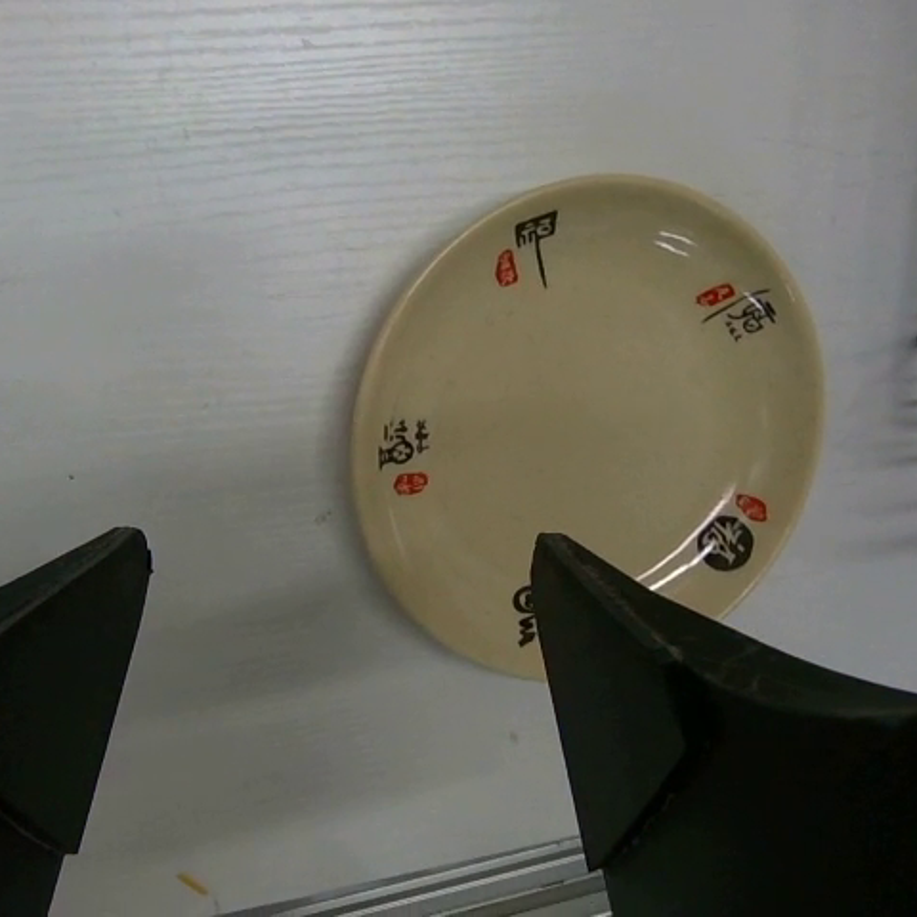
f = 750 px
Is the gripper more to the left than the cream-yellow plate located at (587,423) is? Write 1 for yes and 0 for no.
1

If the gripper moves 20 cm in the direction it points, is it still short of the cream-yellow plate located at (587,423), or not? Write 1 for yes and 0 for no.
0

